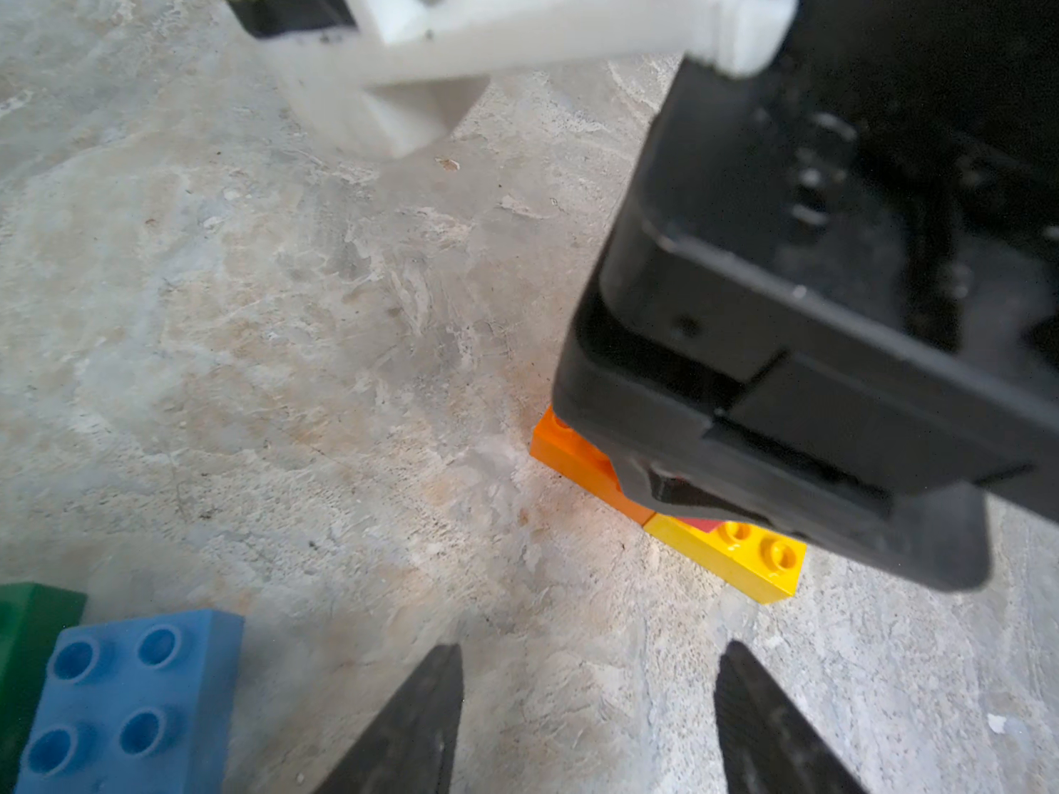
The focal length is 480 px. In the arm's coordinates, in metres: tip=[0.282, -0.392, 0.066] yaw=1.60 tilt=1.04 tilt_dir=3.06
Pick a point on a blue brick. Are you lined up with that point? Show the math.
Blue brick: pixel (136, 703)
Going straight down, the gripper lands at: (560, 672)
Offset right in the picture ≈ -0.100 m
Offset up in the picture ≈ -0.007 m
Picture right, in the arm's axes = (cos(yaw), sin(yaw)) = (cos(1.60), sin(1.60)) = (-0.029, 1.000)
Picture up, in the arm's axes = (-sin(yaw), cos(yaw)) = (-1.000, -0.029)
Move = offset right × picture right + offset up × picture up = -0.100 × (-0.029, 1.000) + (-0.007) × (-1.000, -0.029) = (0.010, -0.100) m
Target = tip + move = (0.282, -0.392) + (0.010, -0.100) = (0.292, -0.492) m
Length of the move = √(0.010² + (-0.100)²) = 0.100 m
Lined up (within 0.02 m)? 0.100 ≥ 0.02, so no
